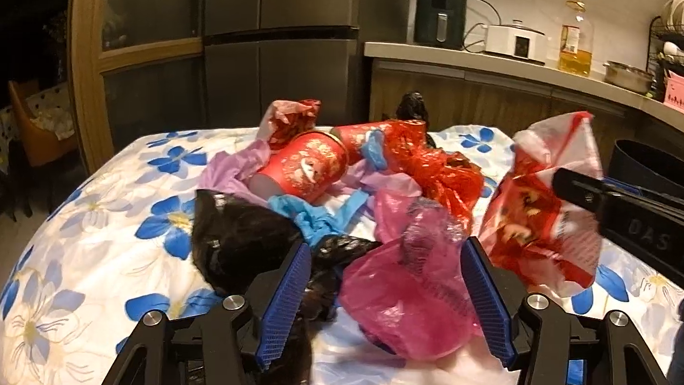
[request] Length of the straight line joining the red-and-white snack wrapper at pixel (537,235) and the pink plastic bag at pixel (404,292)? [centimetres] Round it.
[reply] Measured in 3D, the distance from the red-and-white snack wrapper at pixel (537,235) to the pink plastic bag at pixel (404,292) is 8 cm.
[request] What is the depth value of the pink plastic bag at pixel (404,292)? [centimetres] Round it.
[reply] The distance between the lens and the pink plastic bag at pixel (404,292) is 13 cm.
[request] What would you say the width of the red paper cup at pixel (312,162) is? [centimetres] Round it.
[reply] The real-world width of the red paper cup at pixel (312,162) is close to 6 cm.
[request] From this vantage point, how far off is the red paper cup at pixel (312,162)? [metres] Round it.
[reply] From the viewpoint of this photo, the red paper cup at pixel (312,162) is 0.26 m away.
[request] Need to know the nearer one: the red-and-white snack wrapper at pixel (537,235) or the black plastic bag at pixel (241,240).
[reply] Of the black plastic bag at pixel (241,240) and the red-and-white snack wrapper at pixel (537,235), the one nearer the lens is the black plastic bag.
